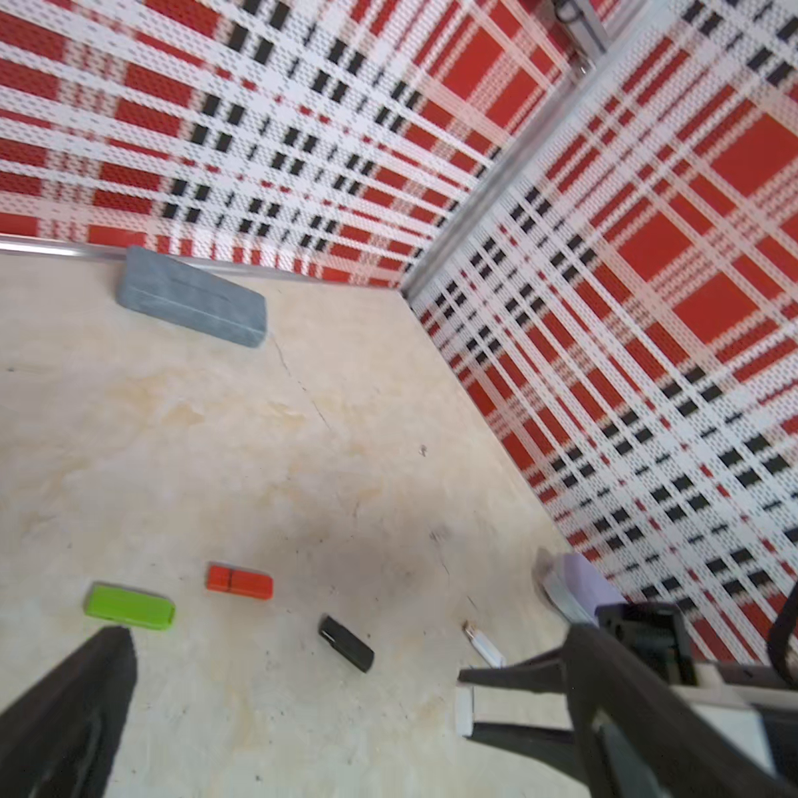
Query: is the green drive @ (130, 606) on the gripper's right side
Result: no
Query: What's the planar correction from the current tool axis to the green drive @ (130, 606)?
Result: left by 15.2 centimetres, down by 18.0 centimetres
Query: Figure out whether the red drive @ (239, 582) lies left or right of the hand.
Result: left
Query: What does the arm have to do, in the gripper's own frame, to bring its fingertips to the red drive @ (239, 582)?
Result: left by 8.7 centimetres, down by 20.9 centimetres, forward by 20.3 centimetres
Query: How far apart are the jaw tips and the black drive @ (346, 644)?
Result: about 33.4 centimetres
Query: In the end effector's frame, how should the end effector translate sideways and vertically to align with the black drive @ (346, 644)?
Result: right by 0.1 centimetres, down by 27.1 centimetres
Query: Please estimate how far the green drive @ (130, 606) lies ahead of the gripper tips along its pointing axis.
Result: about 15.7 centimetres
